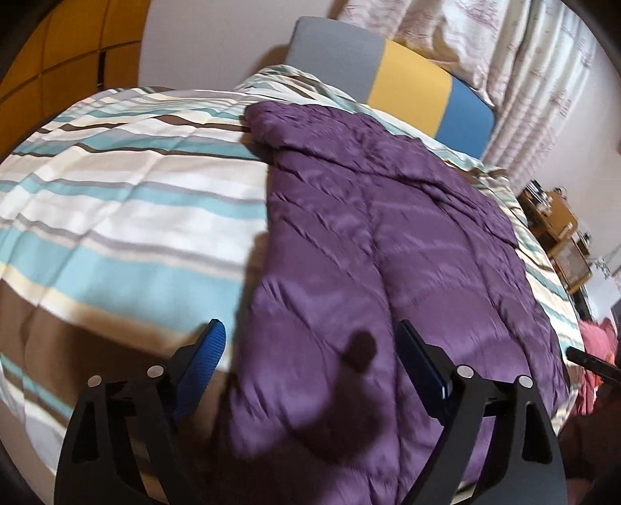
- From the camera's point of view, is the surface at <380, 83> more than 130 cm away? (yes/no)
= No
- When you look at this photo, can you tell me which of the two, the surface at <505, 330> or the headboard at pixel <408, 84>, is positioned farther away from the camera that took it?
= headboard at pixel <408, 84>
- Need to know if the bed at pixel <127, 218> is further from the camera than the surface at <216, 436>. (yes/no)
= Yes
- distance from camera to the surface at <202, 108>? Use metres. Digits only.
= 0.300
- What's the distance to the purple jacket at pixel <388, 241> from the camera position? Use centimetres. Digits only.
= 17.7
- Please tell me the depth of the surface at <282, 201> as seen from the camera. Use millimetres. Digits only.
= 177
